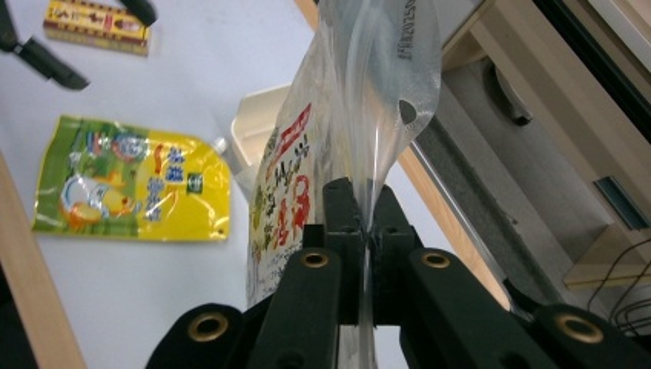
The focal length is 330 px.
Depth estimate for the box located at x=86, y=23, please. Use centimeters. 45.0 cm
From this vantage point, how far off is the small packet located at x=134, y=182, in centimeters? 40.0 cm
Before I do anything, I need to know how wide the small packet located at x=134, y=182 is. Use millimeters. 138 mm
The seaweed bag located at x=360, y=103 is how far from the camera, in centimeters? 10.4 cm
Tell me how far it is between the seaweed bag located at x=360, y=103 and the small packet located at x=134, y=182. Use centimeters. 38.1 cm
